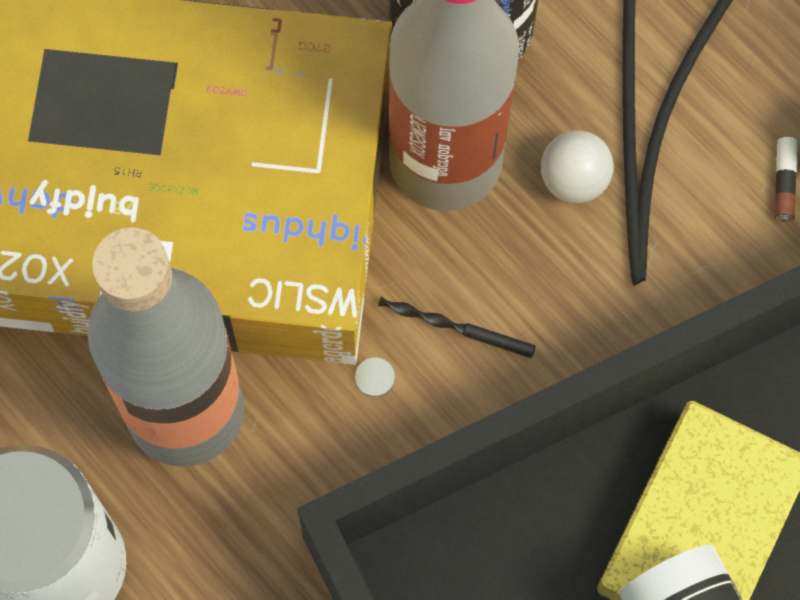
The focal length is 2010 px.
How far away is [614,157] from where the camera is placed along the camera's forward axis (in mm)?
1064

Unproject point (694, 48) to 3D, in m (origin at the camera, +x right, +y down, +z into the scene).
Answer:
(0.158, -0.135, 1.076)

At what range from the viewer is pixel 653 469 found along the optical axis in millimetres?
1009

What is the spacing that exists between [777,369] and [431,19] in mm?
280

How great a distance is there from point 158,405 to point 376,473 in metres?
0.110

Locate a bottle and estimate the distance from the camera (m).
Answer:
[163, 352], 0.856 m

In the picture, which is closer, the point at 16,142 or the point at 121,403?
the point at 121,403

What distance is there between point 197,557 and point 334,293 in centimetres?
15.0

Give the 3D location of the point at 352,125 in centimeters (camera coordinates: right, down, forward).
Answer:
(-2.4, -8.7, 100.2)

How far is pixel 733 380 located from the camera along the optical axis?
1.024 m

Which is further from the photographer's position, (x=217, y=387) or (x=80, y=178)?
(x=80, y=178)

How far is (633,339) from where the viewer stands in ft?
3.390

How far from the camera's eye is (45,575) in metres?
0.872

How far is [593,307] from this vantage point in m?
1.038

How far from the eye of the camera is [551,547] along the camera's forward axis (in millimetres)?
997

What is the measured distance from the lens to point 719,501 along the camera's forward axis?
973 mm

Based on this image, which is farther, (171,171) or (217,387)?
(171,171)

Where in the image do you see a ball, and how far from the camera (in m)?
[577,166], 1.023 m

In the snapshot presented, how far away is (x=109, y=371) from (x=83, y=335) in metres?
0.160
